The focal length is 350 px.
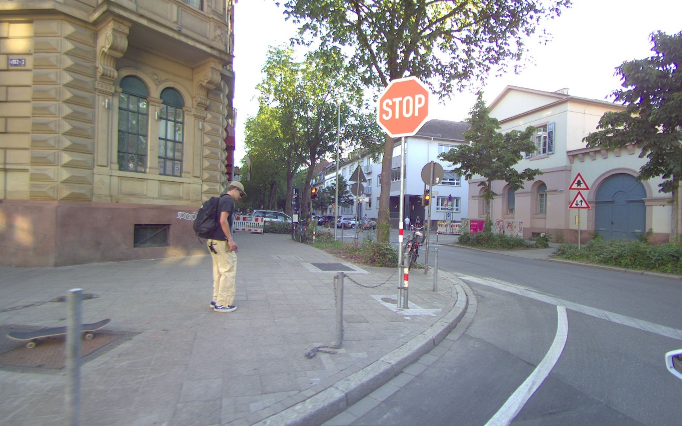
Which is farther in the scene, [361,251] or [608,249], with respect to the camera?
[608,249]

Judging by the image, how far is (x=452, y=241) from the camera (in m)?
20.7

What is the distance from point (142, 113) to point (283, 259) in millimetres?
4912

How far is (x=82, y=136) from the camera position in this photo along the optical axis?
7526mm

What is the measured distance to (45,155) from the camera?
282 inches

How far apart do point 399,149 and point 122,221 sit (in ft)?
123

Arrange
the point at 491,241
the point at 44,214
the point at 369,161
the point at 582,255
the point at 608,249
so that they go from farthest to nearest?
the point at 369,161
the point at 491,241
the point at 582,255
the point at 608,249
the point at 44,214

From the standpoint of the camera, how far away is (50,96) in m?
7.22

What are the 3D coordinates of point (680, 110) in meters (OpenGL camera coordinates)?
(9.91, 2.97, -10.30)

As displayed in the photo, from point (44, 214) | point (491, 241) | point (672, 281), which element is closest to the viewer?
point (44, 214)

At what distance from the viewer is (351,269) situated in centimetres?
803

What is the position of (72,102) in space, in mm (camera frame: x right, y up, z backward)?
(-5736, 2312, -7405)

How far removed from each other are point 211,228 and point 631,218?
21.9 meters

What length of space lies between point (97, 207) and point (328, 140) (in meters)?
21.4

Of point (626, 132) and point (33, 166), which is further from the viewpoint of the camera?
point (626, 132)

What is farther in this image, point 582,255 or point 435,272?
point 582,255

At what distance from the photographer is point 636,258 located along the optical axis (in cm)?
1189

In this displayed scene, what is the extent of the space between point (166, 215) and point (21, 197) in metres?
2.75

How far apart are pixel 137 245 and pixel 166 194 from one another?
4.73 ft

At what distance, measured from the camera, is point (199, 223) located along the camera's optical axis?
4.38 m

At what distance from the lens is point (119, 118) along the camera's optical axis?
826 centimetres

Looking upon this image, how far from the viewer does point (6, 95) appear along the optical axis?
7.37 metres

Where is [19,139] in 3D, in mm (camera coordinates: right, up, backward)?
(-6788, 1532, -7318)
